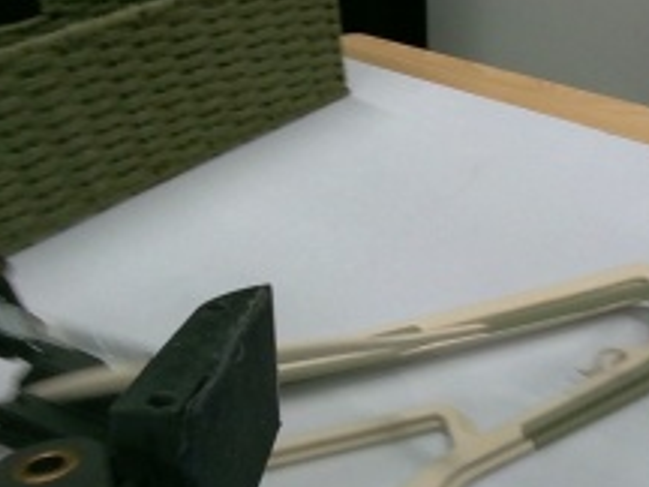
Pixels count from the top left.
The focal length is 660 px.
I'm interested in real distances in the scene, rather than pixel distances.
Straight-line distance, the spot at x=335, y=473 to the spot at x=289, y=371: 6 cm.
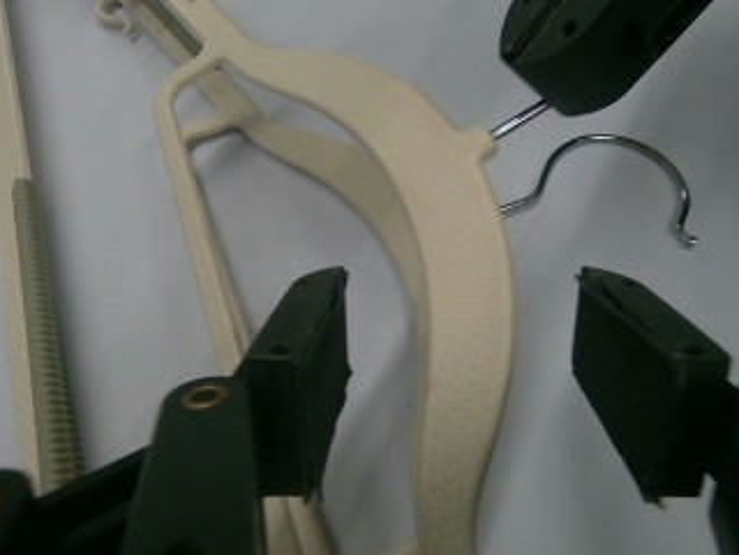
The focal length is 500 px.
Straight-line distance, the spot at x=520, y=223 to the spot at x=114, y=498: 13 cm.
